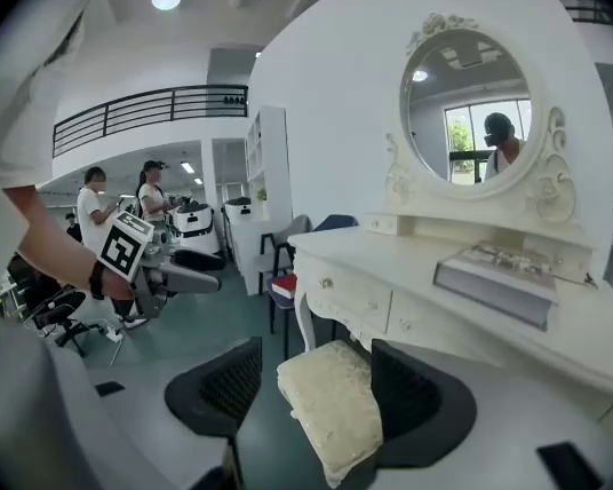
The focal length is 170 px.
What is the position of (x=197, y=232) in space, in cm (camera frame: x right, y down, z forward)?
(-170.5, -20.1, 246.2)

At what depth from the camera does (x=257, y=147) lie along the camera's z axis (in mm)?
1697

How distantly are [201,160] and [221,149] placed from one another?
0.633 meters

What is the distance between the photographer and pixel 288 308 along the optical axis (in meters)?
0.803

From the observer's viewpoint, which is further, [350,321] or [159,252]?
[350,321]

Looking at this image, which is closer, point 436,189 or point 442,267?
point 442,267

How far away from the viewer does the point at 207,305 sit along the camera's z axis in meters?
1.649

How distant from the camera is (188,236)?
239.9cm

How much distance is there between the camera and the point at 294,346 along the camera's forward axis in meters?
1.010

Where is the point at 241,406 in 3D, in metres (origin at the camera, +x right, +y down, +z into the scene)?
(-0.033, 0.080, 0.064)

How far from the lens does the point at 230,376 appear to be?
0.062 meters

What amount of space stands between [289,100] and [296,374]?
200.7 centimetres

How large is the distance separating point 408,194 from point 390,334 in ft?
1.750

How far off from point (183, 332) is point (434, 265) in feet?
5.857

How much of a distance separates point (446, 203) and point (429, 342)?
0.475 m

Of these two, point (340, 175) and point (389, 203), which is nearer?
point (389, 203)

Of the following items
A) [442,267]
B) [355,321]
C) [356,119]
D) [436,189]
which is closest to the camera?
[442,267]

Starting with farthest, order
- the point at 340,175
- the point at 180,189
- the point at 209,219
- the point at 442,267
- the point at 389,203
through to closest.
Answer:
the point at 180,189 → the point at 209,219 → the point at 340,175 → the point at 389,203 → the point at 442,267

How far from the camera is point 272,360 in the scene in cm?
93.3

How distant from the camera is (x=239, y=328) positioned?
50.02 inches

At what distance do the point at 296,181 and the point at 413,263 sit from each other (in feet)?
4.662

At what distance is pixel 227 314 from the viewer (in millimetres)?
1470

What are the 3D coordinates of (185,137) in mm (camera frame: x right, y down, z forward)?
(-2293, -2053, 2649)
